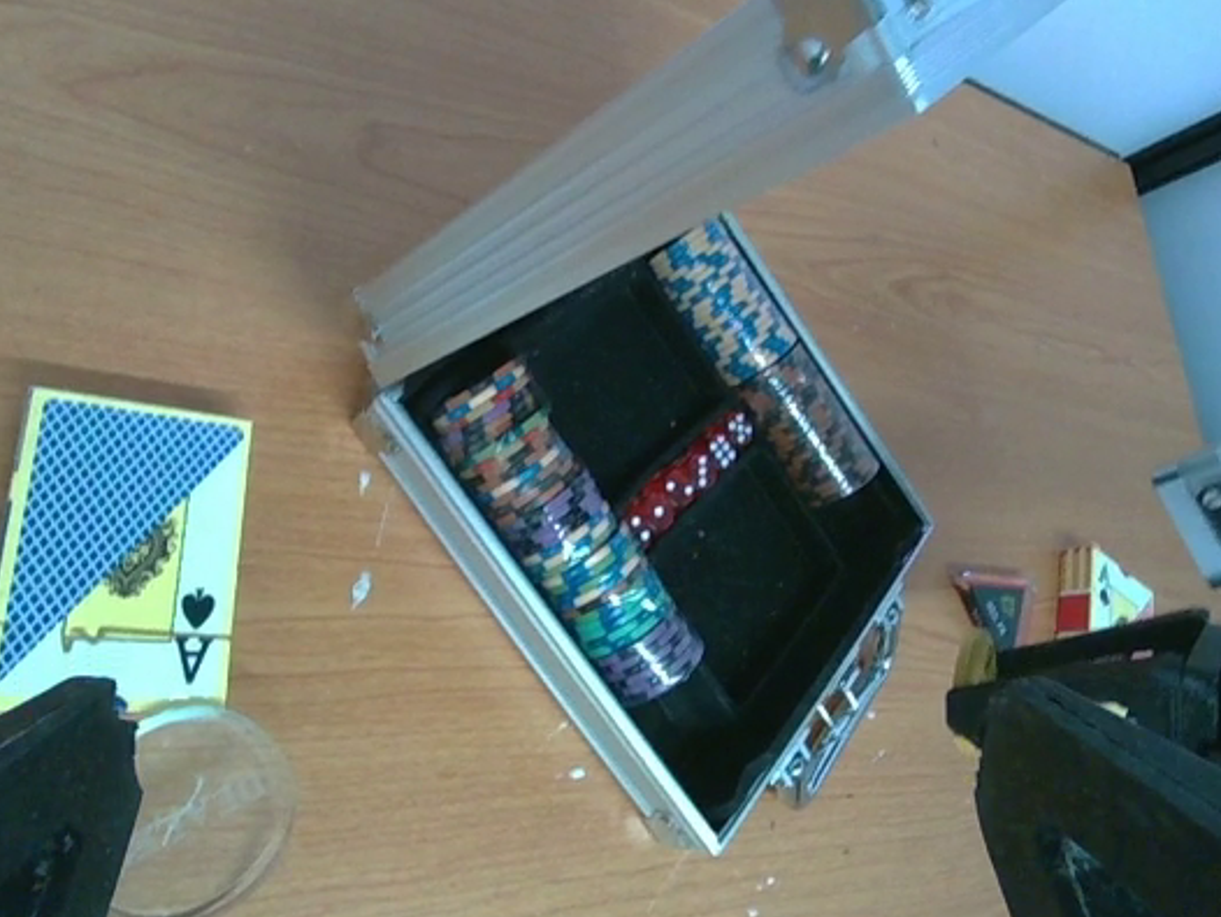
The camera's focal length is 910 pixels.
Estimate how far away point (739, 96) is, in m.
0.162
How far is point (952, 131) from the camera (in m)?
0.631
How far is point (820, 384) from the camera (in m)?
0.410
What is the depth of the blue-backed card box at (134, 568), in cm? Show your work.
True size ≈ 6.5 cm
Edges: (1, 549), (237, 584)
Size in the image = √((237 − 1)² + (584 − 549)²) = 239 px
Distance from the camera = focal length × true size / size in the image = 910 × 6.5 / 239 = 24.7 cm
